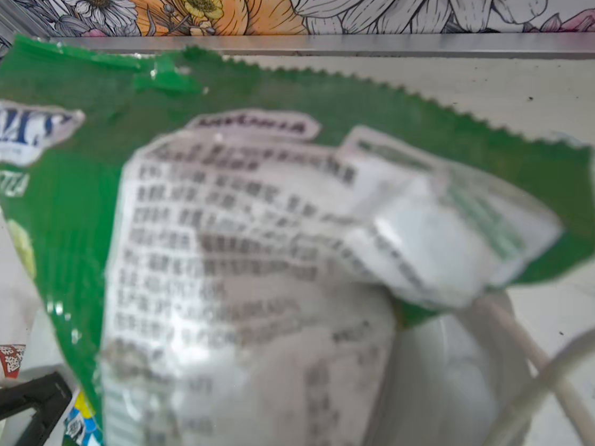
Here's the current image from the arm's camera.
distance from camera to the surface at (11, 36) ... 52.7 cm
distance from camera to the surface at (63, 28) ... 55.4 cm
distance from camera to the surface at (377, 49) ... 45.8 cm
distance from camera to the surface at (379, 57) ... 44.6 cm
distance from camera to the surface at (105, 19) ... 51.6 cm
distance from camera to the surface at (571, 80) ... 40.8 cm
